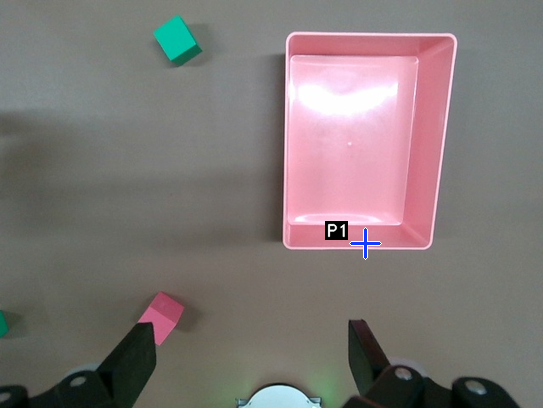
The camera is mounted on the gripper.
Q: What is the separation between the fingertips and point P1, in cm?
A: 42.2 centimetres
